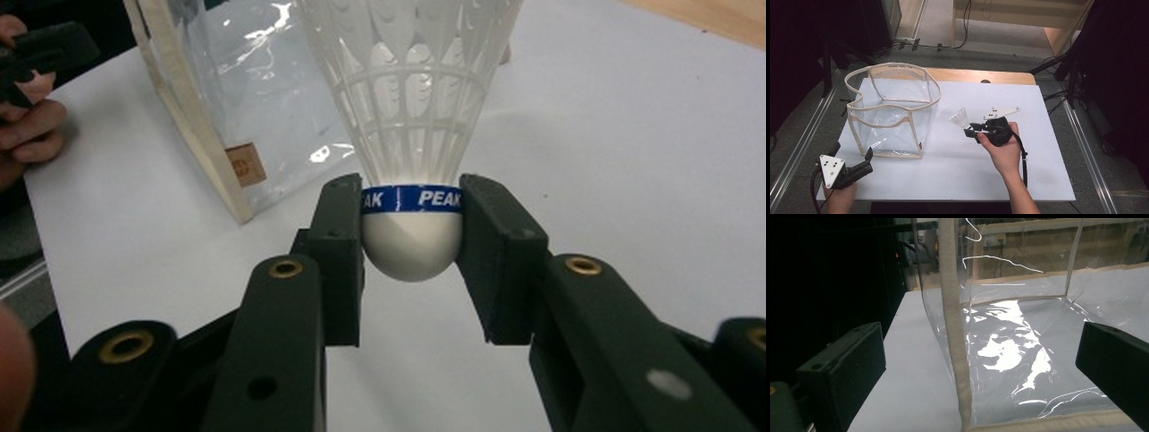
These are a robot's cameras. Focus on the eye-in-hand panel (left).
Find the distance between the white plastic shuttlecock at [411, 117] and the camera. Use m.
I'd estimate 0.099 meters.

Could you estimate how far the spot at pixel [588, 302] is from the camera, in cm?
Close to 6.4 centimeters.

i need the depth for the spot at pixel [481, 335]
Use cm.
Approximately 21.0 centimeters.

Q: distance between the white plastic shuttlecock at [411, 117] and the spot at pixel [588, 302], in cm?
~5.9 centimeters

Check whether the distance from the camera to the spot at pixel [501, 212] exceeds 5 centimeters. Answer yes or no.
yes

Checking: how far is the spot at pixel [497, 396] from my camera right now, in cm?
I'd say 19.3 centimeters.

